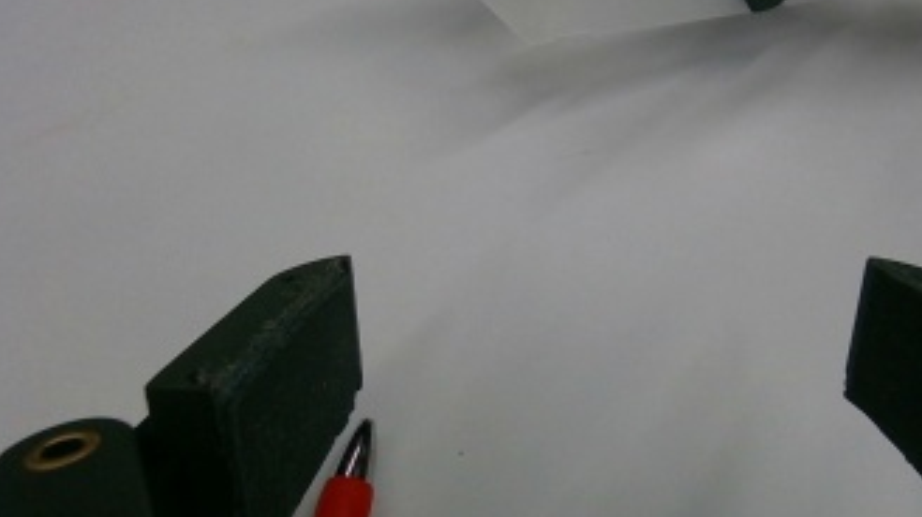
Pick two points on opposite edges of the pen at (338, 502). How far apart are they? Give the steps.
Real size ≈ 1.0 cm
Opposite edges: (322, 498), (368, 511)
Size in pixels = √((368 - 322)² + (511 - 498)²) = 48 px
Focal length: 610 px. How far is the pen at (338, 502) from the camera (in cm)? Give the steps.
Depth = focal length · real size / size in pixels = 610 · 1.0 / 48 = 12.7 cm
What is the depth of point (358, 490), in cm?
13.6
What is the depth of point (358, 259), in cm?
19.6
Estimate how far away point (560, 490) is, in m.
0.151
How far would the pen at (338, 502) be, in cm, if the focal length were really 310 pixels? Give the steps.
Depth = focal length · real size / size in pixels = 310 · 1.0 / 48 = 6.5 cm
